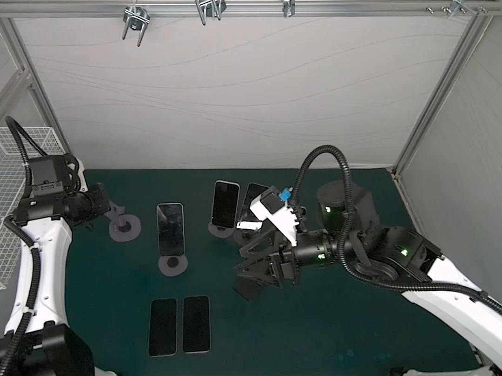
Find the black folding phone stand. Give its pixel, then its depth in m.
(250, 289), 0.934 m
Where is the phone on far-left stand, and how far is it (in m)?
(170, 222), 0.935 m
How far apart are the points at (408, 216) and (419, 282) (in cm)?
78.7
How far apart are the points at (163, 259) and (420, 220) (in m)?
0.872
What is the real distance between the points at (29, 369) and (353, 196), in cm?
48.1
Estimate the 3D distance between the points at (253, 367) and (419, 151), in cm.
90.5
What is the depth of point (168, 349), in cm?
83.0
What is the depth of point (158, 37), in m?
0.891
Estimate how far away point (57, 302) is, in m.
0.451
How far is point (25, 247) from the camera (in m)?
0.492
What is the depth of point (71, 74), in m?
0.978
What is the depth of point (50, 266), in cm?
47.4
